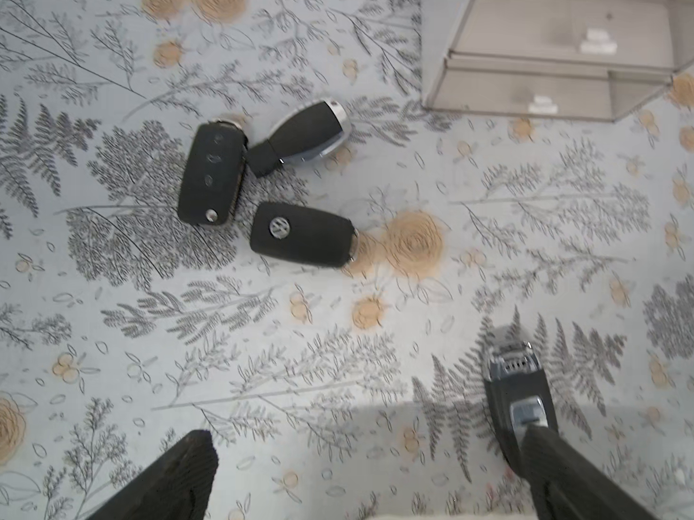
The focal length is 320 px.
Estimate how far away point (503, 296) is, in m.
0.226
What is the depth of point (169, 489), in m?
0.075
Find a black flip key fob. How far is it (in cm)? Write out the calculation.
Location: (213, 175)
Opposite edges: (201, 224), (226, 121)
Apparent size = √((226 − 201)² + (224 − 121)²) = 106 px
True size ≈ 6.6 cm
Distance = focal length × true size ÷ apparent size = 320 × 6.6 ÷ 106 = 19.9 cm
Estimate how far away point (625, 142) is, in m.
0.249
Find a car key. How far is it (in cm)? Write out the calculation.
Location: (315, 131)
Opposite edges: (247, 163), (347, 116)
Apparent size = √((347 − 247)² + (163 − 116)²) = 110 px
True size ≈ 7.3 cm
Distance = focal length × true size ÷ apparent size = 320 × 7.3 ÷ 110 = 21.2 cm
